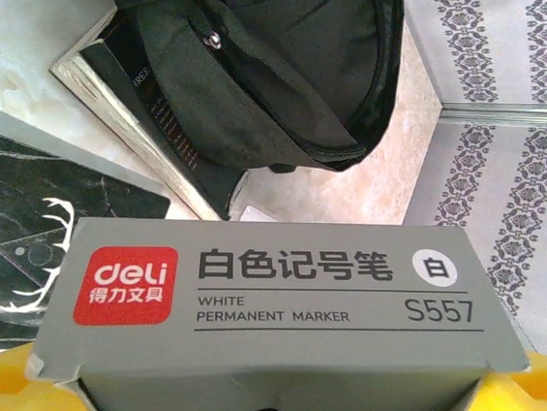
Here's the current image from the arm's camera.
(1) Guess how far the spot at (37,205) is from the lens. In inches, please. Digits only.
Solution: 10.5
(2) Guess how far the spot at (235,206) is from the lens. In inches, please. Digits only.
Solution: 17.4
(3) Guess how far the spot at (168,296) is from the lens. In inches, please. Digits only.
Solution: 2.8
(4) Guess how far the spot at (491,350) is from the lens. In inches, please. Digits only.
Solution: 2.7
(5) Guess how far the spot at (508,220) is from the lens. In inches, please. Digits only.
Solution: 31.1
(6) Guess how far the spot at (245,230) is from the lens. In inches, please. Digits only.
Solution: 3.3
